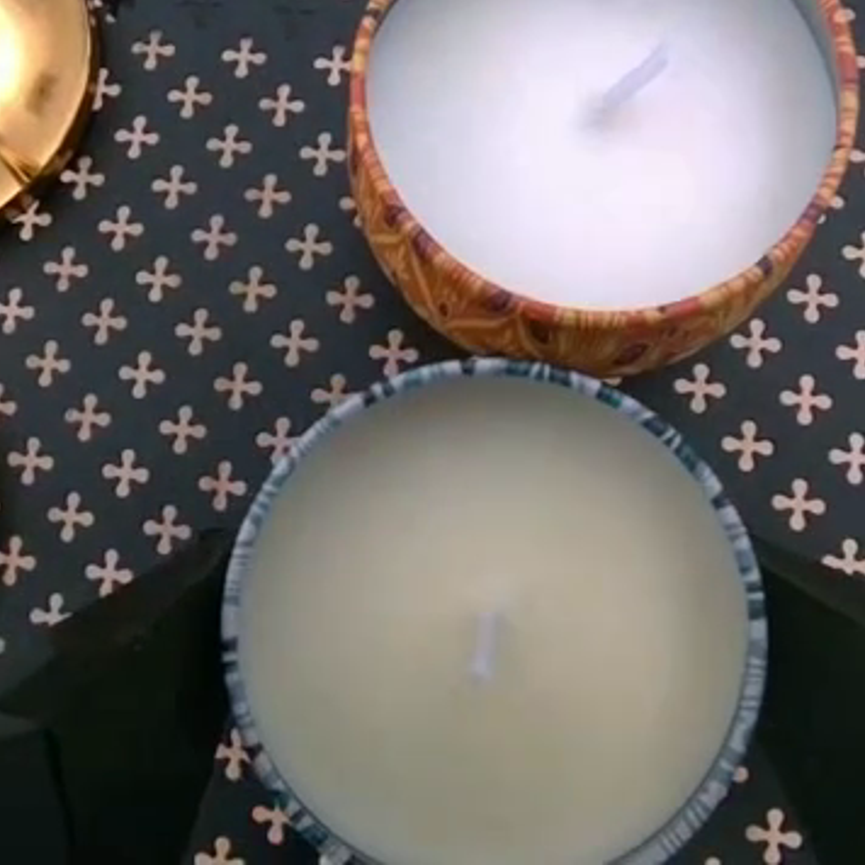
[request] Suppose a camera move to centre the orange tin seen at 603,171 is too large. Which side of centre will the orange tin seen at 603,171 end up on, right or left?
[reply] left
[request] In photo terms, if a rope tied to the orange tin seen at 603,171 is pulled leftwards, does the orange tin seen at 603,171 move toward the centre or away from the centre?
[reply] toward the centre
